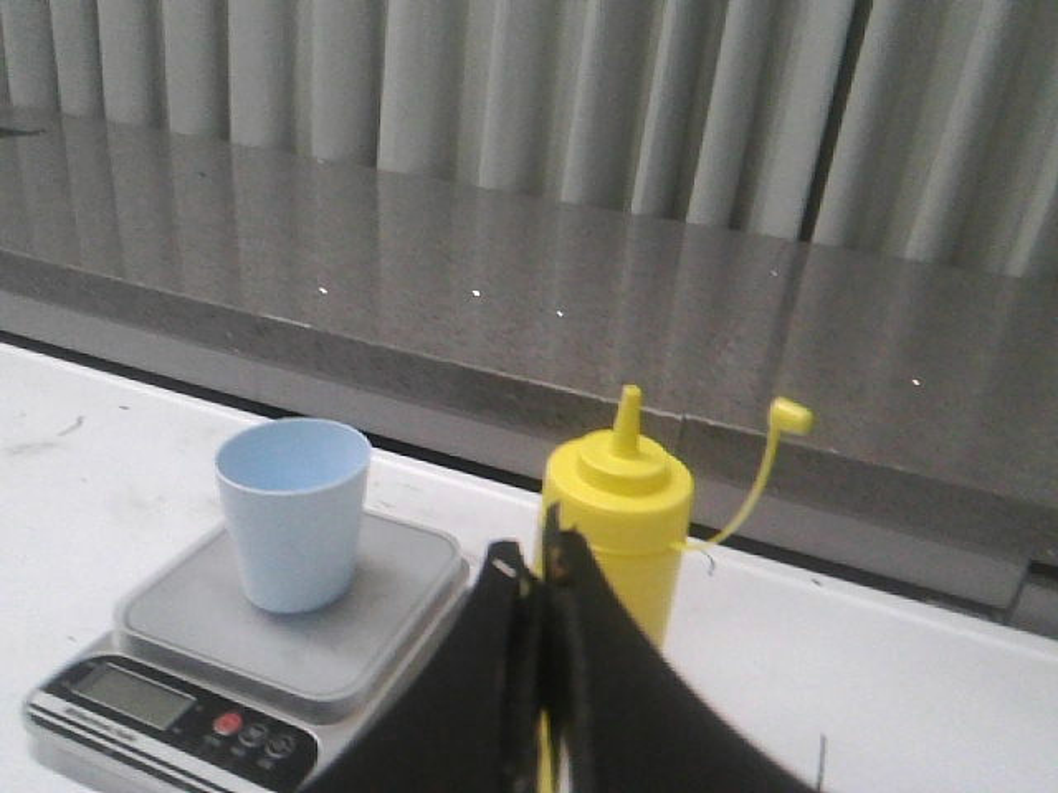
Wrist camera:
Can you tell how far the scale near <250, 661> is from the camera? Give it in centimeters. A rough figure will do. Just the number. 39
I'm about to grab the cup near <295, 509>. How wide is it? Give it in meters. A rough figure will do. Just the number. 0.06
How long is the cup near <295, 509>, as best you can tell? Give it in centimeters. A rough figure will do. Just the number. 10
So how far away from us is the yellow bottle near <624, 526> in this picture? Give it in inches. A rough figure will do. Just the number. 12
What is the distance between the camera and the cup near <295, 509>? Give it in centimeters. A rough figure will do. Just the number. 38
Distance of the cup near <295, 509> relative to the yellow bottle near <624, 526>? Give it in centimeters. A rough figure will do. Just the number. 16
